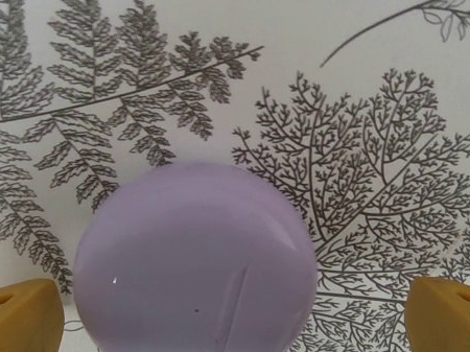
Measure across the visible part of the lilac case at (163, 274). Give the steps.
True size ≈ 4.9 cm
Edges: (73, 274), (316, 274)
Size in the image = 316 - 73 = 243 px
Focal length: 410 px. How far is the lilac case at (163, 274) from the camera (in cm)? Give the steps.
Distance = focal length · true size / size in the image = 410 · 4.9 / 243 = 8.3 cm
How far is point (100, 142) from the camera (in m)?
0.088
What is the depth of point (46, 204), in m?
0.091
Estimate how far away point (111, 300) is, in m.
0.078
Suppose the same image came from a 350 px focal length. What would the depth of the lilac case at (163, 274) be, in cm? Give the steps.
Distance = focal length · true size / size in the image = 350 · 4.9 / 243 = 7.1 cm
